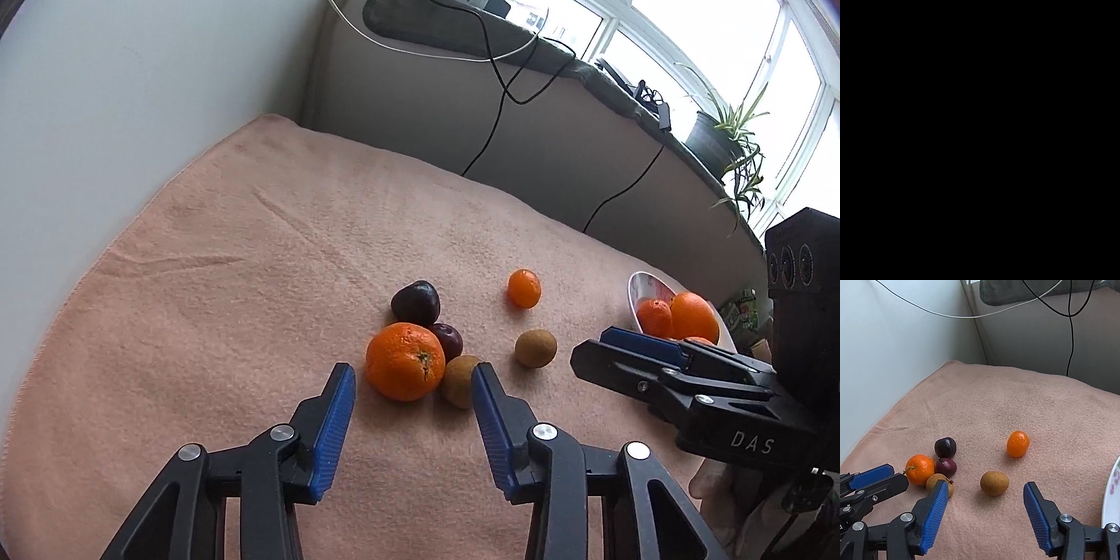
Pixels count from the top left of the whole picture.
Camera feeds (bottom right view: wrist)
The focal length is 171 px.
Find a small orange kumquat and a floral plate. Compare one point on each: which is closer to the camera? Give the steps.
Small orange kumquat: pixel (1018, 443), depth ≈ 17.4 cm
Floral plate: pixel (1119, 466), depth ≈ 11.4 cm
Compare the depths: 11.4 < 17.4
Closer: floral plate
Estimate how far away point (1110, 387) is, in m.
0.304
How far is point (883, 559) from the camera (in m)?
0.137
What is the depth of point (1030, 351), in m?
0.382
